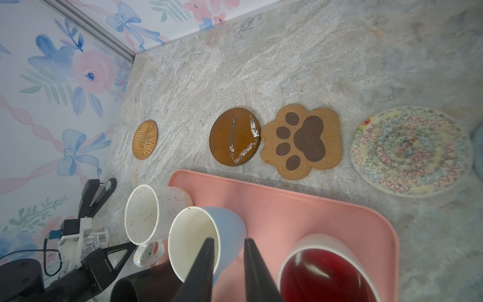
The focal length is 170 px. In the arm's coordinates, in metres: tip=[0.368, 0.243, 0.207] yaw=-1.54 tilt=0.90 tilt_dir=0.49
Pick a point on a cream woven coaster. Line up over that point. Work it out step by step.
Cream woven coaster: at (411, 151)
Where the gripper would land: (293, 225)
Error right in the picture ≈ 0.149 m
Error up in the picture ≈ 0.083 m
Picture right, in the arm's axes = (cos(yaw), sin(yaw)) = (cos(-1.54), sin(-1.54)) = (0.031, -1.000)
Picture up, in the arm's axes = (-sin(yaw), cos(yaw)) = (1.000, 0.031)
Move = error right × picture right + error up × picture up = 0.149 × (0.031, -1.000) + 0.083 × (1.000, 0.031) = (0.088, -0.146) m
Target = tip + move = (0.368, 0.243) + (0.088, -0.146) = (0.456, 0.097) m
Distance to move = √(0.088² + (-0.146)²) = 0.170 m
Already lined up (within 0.02 m)? 0.170 ≥ 0.02, so no
